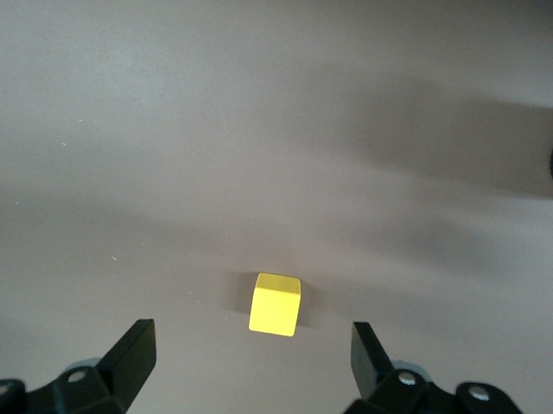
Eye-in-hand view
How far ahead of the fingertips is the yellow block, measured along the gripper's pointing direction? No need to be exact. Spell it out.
one hundred eighty-five millimetres
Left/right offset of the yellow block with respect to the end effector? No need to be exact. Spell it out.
twelve millimetres to the right
